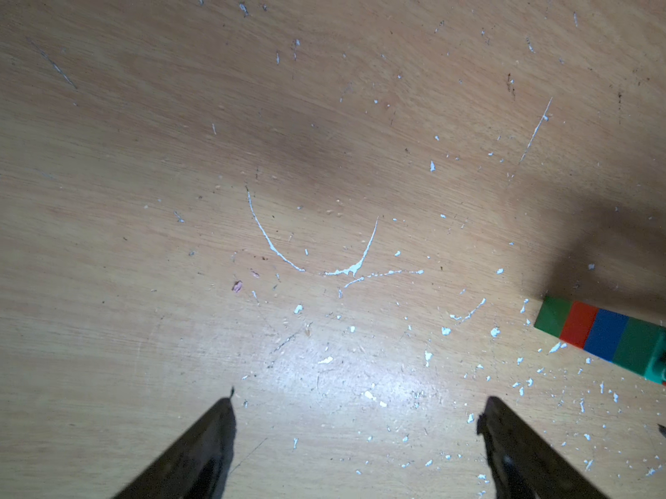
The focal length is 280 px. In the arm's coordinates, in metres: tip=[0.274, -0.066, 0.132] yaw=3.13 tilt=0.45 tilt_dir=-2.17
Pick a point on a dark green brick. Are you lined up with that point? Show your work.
Dark green brick: at (555, 309)
Going straight down, the gripper lands at: (307, 304)
Offset right in the picture ≈ 0.217 m
Offset up in the picture ≈ -0.013 m
Picture right, in the arm's axes = (cos(yaw), sin(yaw)) = (cos(3.13), sin(3.13)) = (-1.000, 0.012)
Picture up, in the arm's axes = (-sin(yaw), cos(yaw)) = (-0.012, -1.000)
Move = offset right * picture right + offset up * picture up = 0.217 * (-1.000, 0.012) + (-0.013) * (-0.012, -1.000) = (-0.217, 0.016) m
New position = tip + move = (0.274, -0.066) + (-0.217, 0.016) = (0.057, -0.050) m
Length of the move = sqrt((-0.217)^2 + 0.016^2) = 0.218 m
Lined up (within 0.02 m)? 0.218 >= 0.02, so no
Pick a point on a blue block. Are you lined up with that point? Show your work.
Blue block: at (607, 328)
Going straight down, the gripper lands at: (307, 304)
Offset right in the picture ≈ 0.201 m
Offset up in the picture ≈ -0.011 m
Picture right, in the arm's axes = (cos(yaw), sin(yaw)) = (cos(3.13), sin(3.13)) = (-1.000, 0.012)
Picture up, in the arm's axes = (-sin(yaw), cos(yaw)) = (-0.012, -1.000)
Move = offset right * picture right + offset up * picture up = 0.201 * (-1.000, 0.012) + (-0.011) * (-0.012, -1.000) = (-0.201, 0.013) m
New position = tip + move = (0.274, -0.066) + (-0.201, 0.013) = (0.073, -0.053) m
Length of the move = sqrt((-0.201)^2 + 0.013^2) = 0.201 m
Lined up (within 0.02 m)? 0.201 >= 0.02, so no
